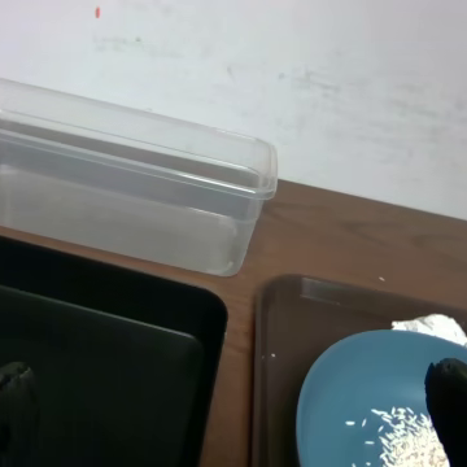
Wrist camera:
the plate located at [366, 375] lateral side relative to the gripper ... right
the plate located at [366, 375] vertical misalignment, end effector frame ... down: 6.0 in
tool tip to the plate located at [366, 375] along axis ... 6.2 in
